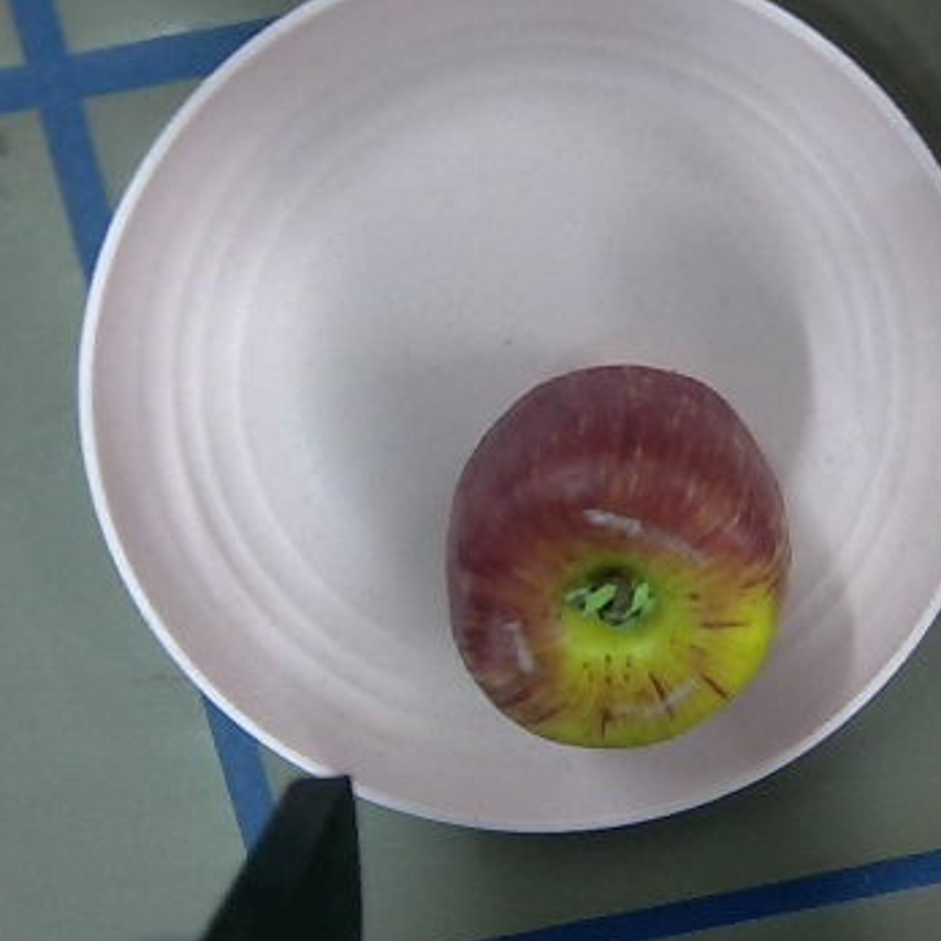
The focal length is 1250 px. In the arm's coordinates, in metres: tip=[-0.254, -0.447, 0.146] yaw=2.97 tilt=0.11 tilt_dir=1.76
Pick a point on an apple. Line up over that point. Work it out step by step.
Apple: at (616, 541)
Where the gripper would land: (685, 577)
Offset right in the image ≈ -0.013 m
Offset up in the image ≈ 0.007 m
Image right, in the arm's axes = (cos(yaw), sin(yaw)) = (cos(2.97), sin(2.97)) = (-0.985, 0.171)
Image up, in the arm's axes = (-sin(yaw), cos(yaw)) = (-0.171, -0.985)
Move = offset right × image right + offset up × image up = -0.013 × (-0.985, 0.171) + 0.007 × (-0.171, -0.985) = (0.012, -0.009) m
Goal = tip + move = (-0.254, -0.447) + (0.012, -0.009) = (-0.242, -0.456) m
Length of the move = √(0.012² + (-0.009)²) = 0.015 m
Lined up before the move (within 0.02 m)? 0.015 < 0.02, so yes
